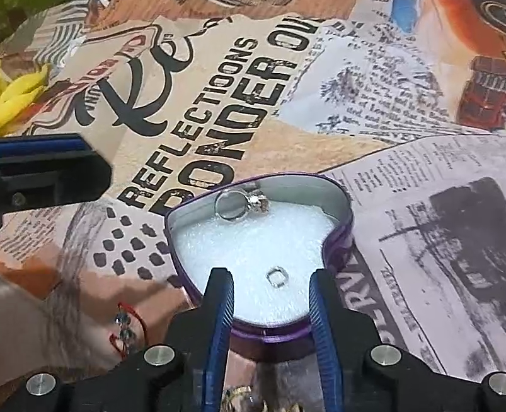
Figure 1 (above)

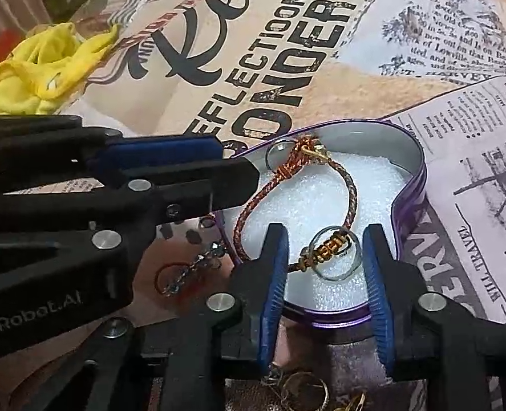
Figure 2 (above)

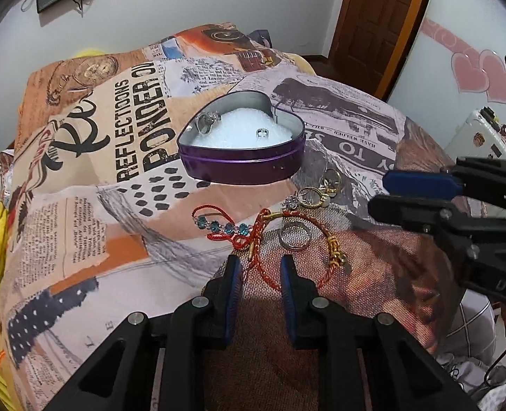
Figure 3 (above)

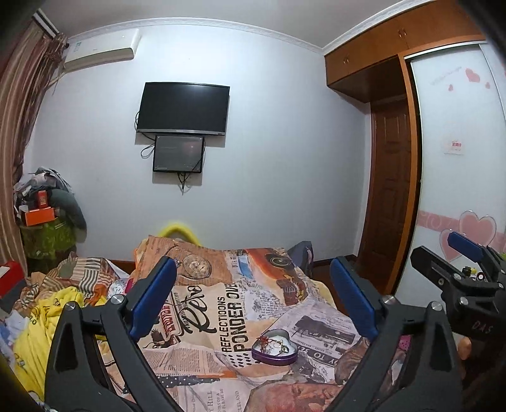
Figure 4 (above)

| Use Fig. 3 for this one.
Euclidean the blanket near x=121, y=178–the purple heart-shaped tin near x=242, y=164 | 4.6 inches |
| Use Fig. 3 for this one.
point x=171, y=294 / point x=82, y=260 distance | 2.5 inches |
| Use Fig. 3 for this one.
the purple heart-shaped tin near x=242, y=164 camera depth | 5.9 inches |
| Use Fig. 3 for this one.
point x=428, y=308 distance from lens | 3.9 inches |
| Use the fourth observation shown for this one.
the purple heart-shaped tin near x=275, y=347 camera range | 13.7 inches |
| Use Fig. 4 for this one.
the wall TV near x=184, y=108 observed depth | 52.8 inches |
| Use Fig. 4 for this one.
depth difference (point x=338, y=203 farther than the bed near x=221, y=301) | 59.2 inches |
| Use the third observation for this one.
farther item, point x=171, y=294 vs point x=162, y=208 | point x=162, y=208 |
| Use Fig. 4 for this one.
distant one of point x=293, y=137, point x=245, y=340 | point x=293, y=137 |
